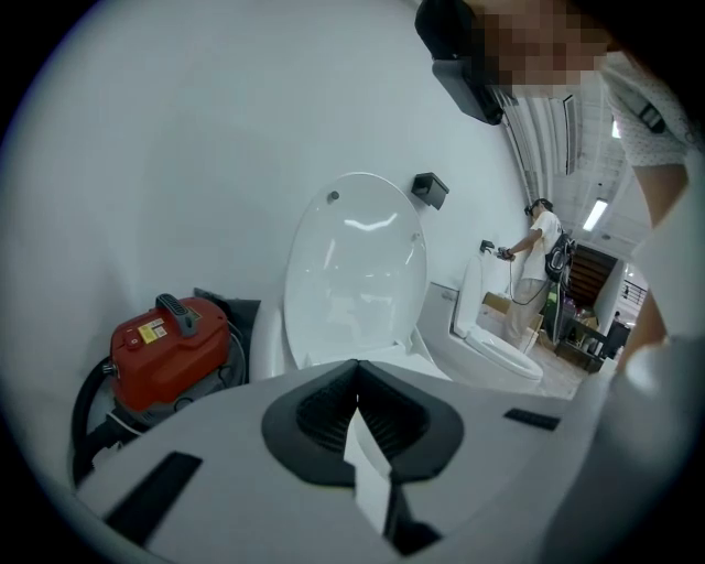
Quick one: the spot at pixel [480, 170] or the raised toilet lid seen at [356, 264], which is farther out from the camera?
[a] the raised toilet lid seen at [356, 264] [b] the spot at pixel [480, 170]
b

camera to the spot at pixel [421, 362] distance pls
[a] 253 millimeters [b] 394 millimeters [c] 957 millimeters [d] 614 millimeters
b

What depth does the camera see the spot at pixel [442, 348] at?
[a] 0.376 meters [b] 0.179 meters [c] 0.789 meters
c

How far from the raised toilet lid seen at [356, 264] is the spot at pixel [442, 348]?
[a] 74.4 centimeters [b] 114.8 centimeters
a

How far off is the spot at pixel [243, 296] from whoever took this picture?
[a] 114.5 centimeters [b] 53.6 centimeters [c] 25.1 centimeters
b

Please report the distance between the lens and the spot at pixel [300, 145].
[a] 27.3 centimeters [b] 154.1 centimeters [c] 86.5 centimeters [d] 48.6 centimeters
d

